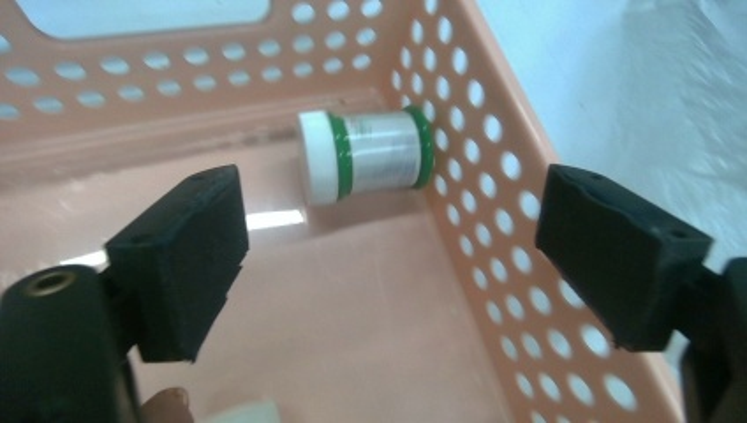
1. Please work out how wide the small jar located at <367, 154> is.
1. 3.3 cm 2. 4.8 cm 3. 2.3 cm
1.
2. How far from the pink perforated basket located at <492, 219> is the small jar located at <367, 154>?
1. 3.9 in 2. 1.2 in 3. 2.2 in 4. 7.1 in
3.
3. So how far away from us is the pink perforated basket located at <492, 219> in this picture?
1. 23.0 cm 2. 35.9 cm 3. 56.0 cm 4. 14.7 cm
4.
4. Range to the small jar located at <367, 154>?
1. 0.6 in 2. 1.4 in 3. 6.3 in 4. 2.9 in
3.
